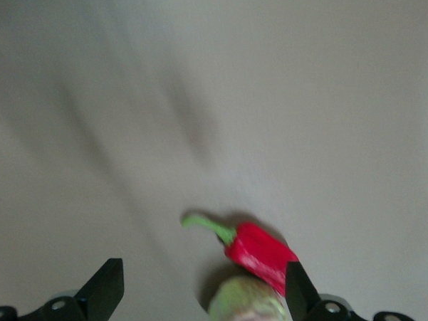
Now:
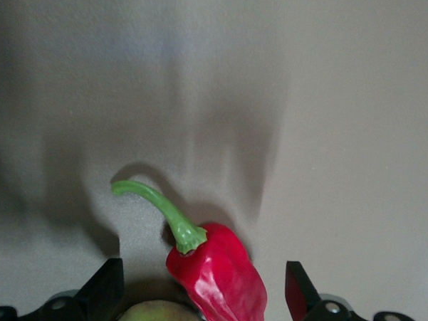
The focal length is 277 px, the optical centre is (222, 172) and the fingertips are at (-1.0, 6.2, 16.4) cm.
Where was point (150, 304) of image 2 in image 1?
[230, 281]
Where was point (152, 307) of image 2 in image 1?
[231, 282]
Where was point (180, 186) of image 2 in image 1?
[215, 211]
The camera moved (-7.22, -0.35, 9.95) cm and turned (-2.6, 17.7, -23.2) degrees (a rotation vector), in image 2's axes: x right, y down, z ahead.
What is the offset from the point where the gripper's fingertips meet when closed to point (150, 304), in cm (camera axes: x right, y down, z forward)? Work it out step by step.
Same point in image 1: (230, 281)
Lens distortion: small
With the camera's turn undone = (230, 281) rotated by (2.6, -17.7, 23.2) degrees = (101, 250)
Disparity in y = 250 - 304 = -54 px
Pixels from centre = 250 - 172 = 78 px
Depth = (focal length * move down - pixels from centre * move ahead) / disparity = (277 * (-0.35) - 78 * 9.95) / (-54) = (-96.95 - 776.1) / (-54) = -873.05 / (-54) = 16.2 cm
Right of the camera = (x - centre x) * depth / focal length = (150 - 222) * 16.2 / 277 = -4.2 cm
Down from the camera = (y - centre y) * depth / focal length = (304 - 172) * 16.2 / 277 = 7.7 cm
From the fingertips = (right, down, depth) - fingertips = (-4.2, 7.7, 16.2) - (-1.0, 6.2, 16.4) = (-3.2, 1.5, -0.2) cm
Between the fingers? maybe
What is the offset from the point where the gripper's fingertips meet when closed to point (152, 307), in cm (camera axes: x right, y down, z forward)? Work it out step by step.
Same point in image 1: (231, 282)
Lens distortion: small
With the camera's turn undone = (231, 282) rotated by (2.6, -17.7, 23.2) degrees = (102, 251)
Disparity in y = 251 - 307 = -56 px
Pixels from centre = 251 - 172 = 79 px
Depth = (focal length * move down - pixels from centre * move ahead) / disparity = (277 * (-0.35) - 79 * 9.95) / (-56) = (-96.95 - 786.05) / (-56) = -883 / (-56) = 15.8 cm
Right of the camera = (x - centre x) * depth / focal length = (152 - 222) * 15.8 / 277 = -4.0 cm
Down from the camera = (y - centre y) * depth / focal length = (307 - 172) * 15.8 / 277 = 7.7 cm
From the fingertips = (right, down, depth) - fingertips = (-4.0, 7.7, 15.8) - (-1.0, 6.2, 16.4) = (-3.0, 1.5, -0.6) cm
Between the fingers? maybe
